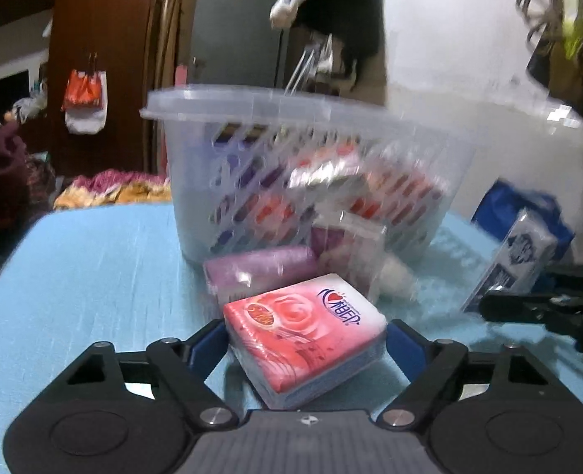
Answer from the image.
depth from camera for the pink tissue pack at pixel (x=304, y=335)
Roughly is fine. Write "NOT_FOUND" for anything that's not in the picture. 13 centimeters
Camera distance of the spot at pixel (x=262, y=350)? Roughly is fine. 12 centimeters
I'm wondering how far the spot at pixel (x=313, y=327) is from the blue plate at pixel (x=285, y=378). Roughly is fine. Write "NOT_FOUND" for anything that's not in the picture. NOT_FOUND
